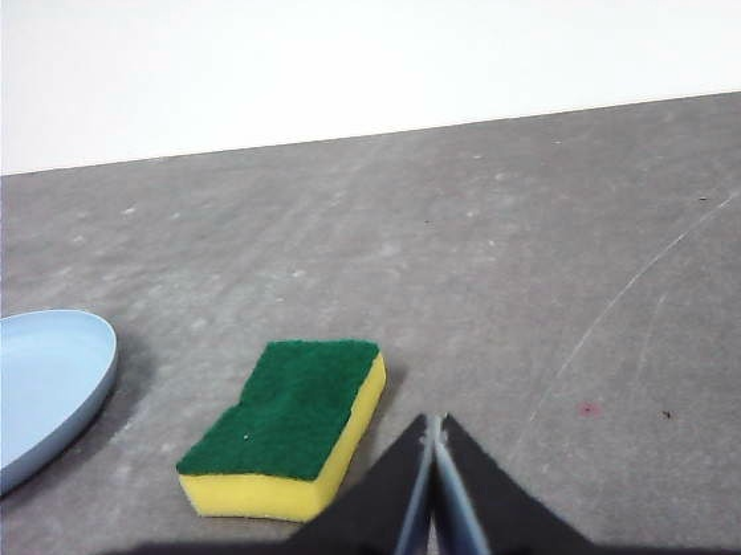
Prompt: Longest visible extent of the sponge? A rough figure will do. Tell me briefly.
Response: I'd say 11cm.

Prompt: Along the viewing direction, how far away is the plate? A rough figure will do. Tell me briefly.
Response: It's 42cm away.

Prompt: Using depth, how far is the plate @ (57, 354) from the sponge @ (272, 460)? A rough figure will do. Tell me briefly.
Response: They're about 25cm apart.

